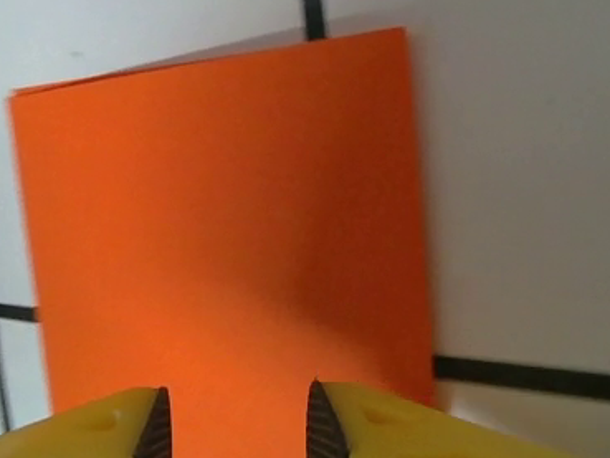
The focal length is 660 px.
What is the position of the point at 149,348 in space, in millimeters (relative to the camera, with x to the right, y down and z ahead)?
(-31, 24, 131)

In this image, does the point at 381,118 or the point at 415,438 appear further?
the point at 381,118

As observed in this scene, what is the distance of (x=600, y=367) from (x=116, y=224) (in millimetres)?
87

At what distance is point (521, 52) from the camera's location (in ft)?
0.289

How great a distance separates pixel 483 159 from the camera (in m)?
0.093

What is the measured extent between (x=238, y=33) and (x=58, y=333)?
0.081 m

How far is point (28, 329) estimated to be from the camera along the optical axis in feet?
0.501

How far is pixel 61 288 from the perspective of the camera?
141 millimetres

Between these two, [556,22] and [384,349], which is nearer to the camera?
[556,22]

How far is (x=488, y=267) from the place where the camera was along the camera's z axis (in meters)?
0.096

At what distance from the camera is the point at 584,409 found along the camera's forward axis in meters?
0.094

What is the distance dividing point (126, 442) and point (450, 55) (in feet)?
0.216

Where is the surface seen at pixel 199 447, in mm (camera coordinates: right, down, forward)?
(-21, 43, 130)

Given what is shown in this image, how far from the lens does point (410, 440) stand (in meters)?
0.076

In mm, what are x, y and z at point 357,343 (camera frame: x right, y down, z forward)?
(8, 18, 108)

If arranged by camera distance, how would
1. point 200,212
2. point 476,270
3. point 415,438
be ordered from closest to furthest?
point 415,438
point 476,270
point 200,212

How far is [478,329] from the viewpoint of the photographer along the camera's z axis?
0.325ft

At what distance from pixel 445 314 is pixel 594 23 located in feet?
0.146

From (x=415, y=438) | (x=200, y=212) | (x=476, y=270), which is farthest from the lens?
(x=200, y=212)

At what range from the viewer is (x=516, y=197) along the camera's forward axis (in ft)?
0.304

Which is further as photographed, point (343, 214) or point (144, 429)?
point (343, 214)

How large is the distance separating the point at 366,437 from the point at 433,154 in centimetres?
4.1

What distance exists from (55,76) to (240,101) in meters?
0.049
